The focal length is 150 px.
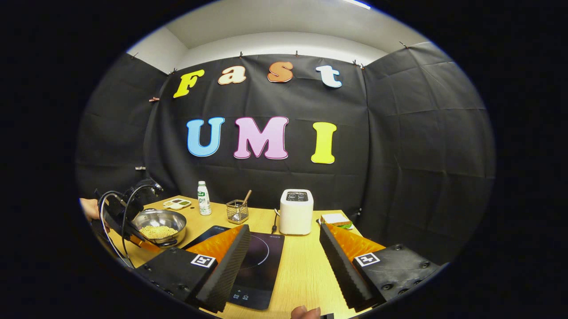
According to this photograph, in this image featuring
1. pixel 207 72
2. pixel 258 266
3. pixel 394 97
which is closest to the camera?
pixel 258 266

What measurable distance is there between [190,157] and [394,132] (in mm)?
1468

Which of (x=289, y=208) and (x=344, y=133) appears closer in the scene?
(x=289, y=208)

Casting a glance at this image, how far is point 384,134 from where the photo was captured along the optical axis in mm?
826

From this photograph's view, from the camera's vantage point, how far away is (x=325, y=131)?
94.9 centimetres

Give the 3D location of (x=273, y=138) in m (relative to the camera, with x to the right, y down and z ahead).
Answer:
(-0.082, -0.185, 0.947)

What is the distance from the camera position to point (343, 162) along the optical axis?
37.58 inches

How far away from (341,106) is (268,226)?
3.365ft

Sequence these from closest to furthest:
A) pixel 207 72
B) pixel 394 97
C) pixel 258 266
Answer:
1. pixel 258 266
2. pixel 394 97
3. pixel 207 72

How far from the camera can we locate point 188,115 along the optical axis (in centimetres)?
88.8

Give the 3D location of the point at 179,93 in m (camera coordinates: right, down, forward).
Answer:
(-0.966, -0.720, 0.878)

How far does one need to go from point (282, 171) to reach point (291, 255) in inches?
25.70

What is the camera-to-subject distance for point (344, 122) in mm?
948

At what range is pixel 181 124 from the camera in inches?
34.75

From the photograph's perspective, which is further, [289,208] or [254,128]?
[254,128]

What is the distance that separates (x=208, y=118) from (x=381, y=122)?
128.9 centimetres

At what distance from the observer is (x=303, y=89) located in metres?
0.949

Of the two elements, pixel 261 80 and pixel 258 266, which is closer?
pixel 258 266

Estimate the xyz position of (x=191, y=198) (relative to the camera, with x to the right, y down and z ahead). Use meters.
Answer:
(-0.721, 0.304, 0.885)

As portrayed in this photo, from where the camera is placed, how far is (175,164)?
0.882m

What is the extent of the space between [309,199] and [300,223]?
0.110 m

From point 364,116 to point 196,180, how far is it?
4.596 ft

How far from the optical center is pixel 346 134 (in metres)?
0.949
